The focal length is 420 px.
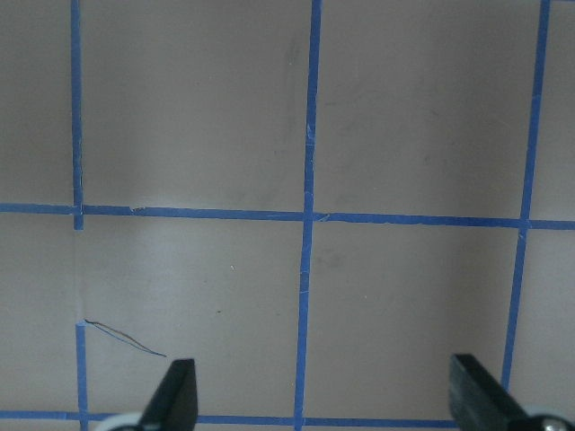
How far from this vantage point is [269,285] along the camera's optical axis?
46.1 centimetres

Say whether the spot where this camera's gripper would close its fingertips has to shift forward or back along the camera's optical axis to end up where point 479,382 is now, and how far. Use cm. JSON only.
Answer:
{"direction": "back", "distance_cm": 3.7}

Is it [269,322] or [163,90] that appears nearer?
[163,90]

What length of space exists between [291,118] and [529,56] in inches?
10.13

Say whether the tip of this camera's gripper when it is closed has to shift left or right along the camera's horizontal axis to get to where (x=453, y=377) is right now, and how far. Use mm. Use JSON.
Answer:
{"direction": "right", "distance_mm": 44}

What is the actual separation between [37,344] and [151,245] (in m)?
0.173

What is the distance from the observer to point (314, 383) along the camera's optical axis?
0.478 m

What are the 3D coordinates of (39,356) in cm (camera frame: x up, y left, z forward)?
(-15.9, 28.0, 46.7)

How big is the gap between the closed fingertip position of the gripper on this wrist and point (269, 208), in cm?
29.9

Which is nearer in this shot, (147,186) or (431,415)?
(147,186)

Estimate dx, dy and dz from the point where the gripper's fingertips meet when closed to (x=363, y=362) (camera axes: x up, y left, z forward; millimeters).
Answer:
(-110, -72, 316)

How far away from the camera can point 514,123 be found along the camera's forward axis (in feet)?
1.455

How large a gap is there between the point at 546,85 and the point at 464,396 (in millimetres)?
423

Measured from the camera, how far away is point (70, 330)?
1.520ft

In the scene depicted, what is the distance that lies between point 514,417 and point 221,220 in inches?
14.54

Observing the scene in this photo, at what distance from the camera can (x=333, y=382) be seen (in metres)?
0.478

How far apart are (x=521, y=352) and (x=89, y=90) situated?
0.555m

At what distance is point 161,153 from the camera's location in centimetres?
44.0

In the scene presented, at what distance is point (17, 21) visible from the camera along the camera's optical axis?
16.48 inches

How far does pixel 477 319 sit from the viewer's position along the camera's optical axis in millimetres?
472

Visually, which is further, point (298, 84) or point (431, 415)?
point (431, 415)

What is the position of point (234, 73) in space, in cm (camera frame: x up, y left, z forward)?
(14.7, 5.7, 43.0)

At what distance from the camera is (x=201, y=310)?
1.520 ft

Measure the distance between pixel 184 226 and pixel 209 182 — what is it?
55mm

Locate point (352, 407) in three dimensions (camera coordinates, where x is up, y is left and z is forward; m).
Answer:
(-0.222, -0.073, 0.483)
